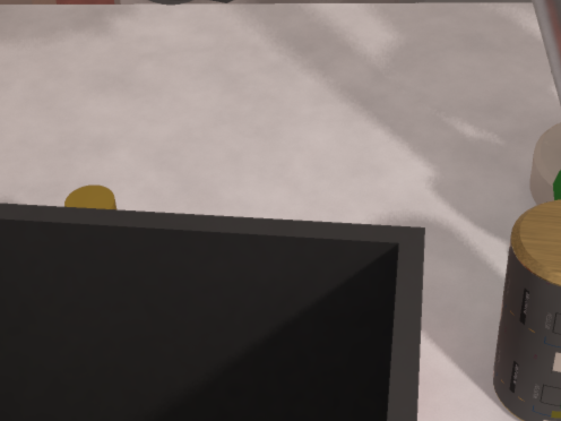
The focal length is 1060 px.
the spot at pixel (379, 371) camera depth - 0.544 m.
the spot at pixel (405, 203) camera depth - 0.757 m.
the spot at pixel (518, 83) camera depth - 0.858 m.
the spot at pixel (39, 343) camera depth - 0.567 m.
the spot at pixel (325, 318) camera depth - 0.523 m.
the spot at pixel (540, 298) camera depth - 0.543 m.
